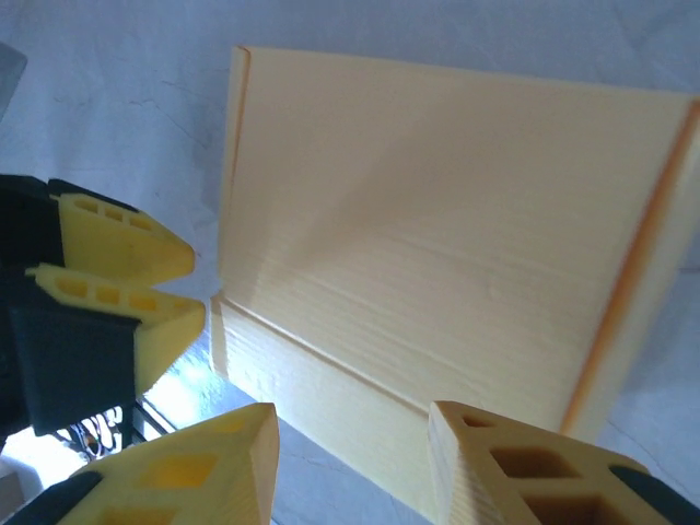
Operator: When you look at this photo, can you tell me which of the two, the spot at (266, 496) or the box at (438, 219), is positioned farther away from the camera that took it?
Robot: The box at (438, 219), it's more distant.
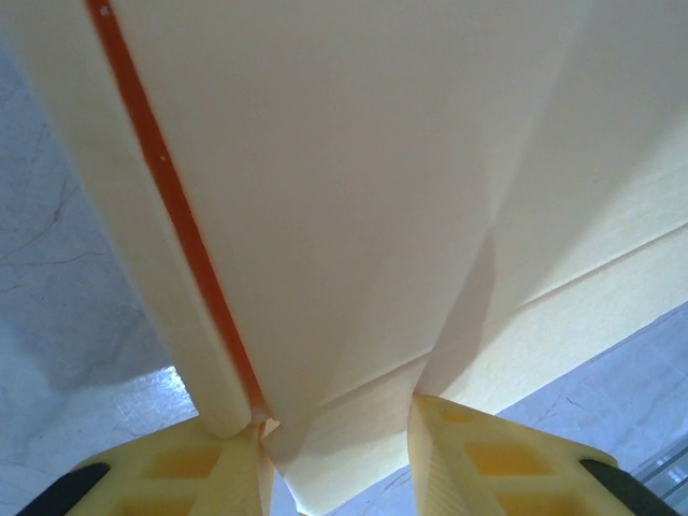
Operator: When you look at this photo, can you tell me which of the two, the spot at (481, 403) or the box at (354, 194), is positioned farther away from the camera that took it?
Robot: The spot at (481, 403), it's more distant.
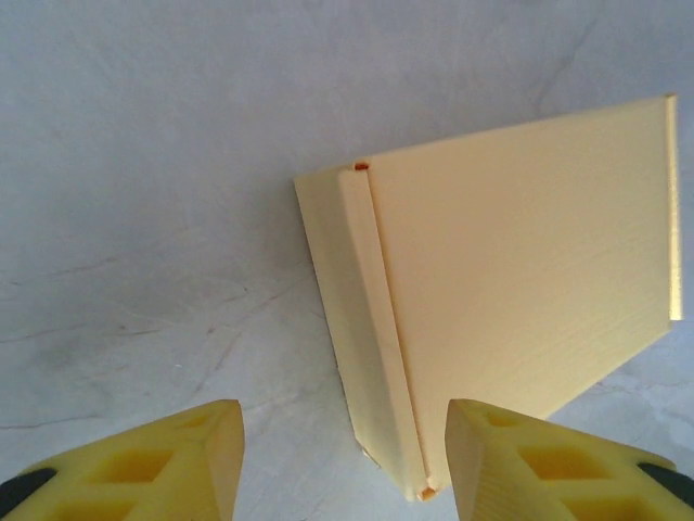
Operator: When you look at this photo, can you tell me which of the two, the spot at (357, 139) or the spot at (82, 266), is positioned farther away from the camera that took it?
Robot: The spot at (357, 139), it's more distant.
